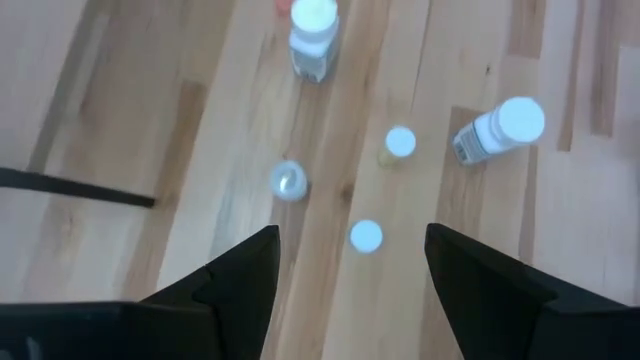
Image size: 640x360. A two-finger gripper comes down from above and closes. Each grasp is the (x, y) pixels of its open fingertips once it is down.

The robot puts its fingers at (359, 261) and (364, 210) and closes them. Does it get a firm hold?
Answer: Yes

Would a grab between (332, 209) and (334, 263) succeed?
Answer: No

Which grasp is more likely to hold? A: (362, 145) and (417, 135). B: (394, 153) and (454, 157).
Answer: A

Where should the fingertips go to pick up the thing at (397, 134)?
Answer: [[373, 134], [410, 167]]

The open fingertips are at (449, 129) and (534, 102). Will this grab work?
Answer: Yes

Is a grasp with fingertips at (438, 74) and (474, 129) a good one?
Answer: No

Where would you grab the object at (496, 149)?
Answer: [[481, 103], [517, 161]]

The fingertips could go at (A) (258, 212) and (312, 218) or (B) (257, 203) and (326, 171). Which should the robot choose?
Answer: B

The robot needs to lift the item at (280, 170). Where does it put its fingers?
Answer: [[266, 198], [314, 170]]

